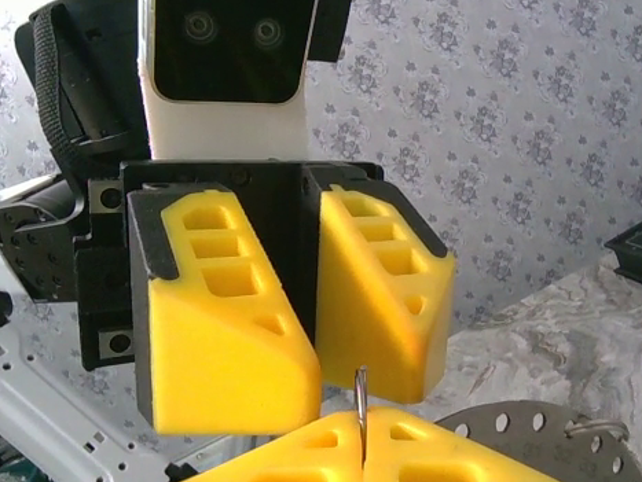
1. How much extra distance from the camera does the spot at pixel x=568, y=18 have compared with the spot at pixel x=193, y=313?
~56.7 cm
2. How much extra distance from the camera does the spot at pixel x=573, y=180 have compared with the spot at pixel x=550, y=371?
~16.8 cm
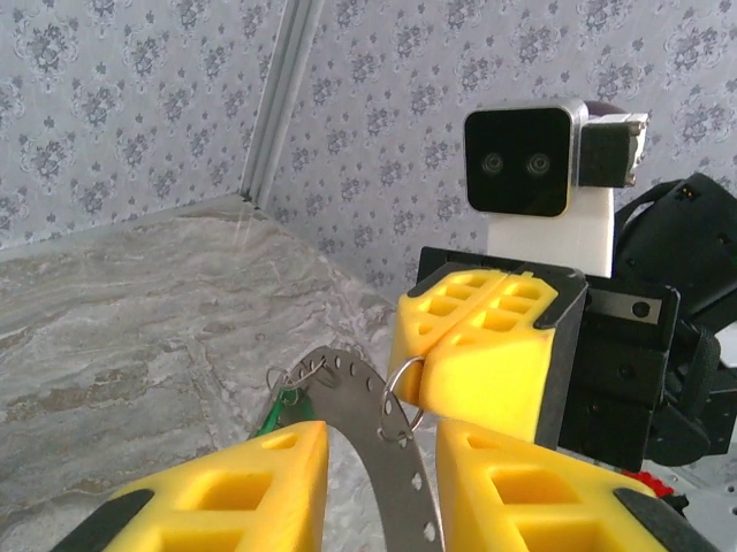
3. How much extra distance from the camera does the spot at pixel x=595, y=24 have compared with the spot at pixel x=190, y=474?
~49.8 cm
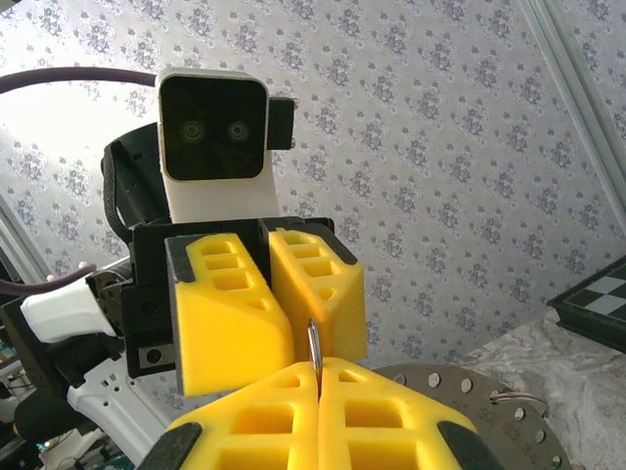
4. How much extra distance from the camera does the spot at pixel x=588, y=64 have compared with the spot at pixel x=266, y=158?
~46.6 cm
